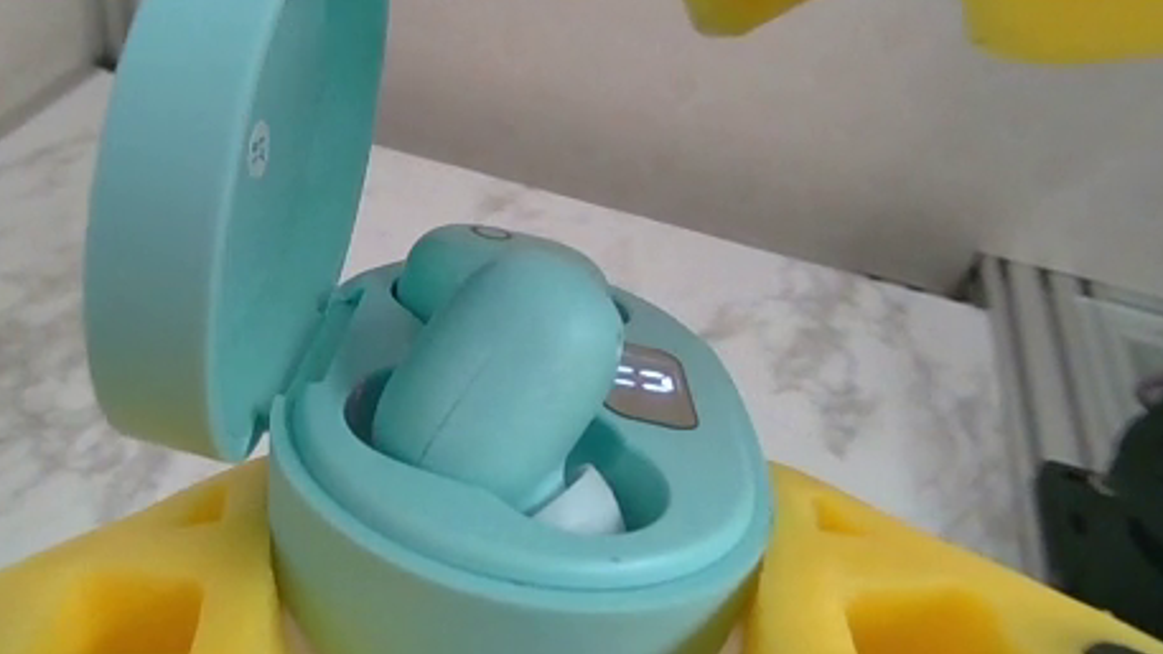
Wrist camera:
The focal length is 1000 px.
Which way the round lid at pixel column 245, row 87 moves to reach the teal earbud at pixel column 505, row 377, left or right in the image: right.
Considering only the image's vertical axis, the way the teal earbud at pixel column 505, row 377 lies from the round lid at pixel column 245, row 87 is down.
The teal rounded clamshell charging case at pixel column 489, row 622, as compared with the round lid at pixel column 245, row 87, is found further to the right in the image.
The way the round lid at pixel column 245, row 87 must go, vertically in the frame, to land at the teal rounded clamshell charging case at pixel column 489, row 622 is down.
